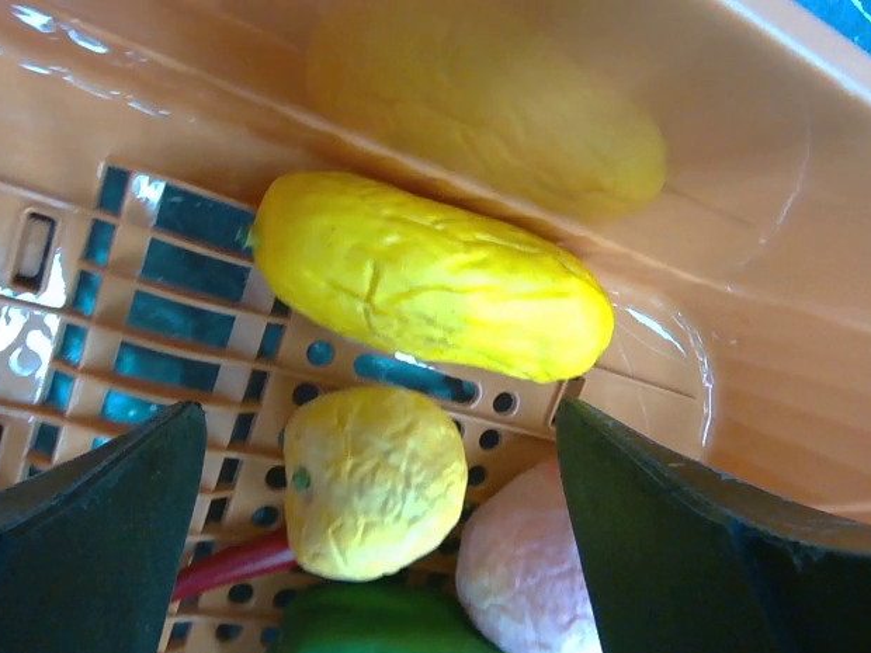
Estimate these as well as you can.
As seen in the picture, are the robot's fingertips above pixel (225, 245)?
No
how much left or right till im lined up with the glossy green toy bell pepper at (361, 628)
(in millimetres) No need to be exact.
Left: 6 millimetres
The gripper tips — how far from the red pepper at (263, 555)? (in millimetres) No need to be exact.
85 millimetres
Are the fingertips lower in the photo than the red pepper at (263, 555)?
No
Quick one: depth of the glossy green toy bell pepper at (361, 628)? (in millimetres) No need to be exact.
193 millimetres
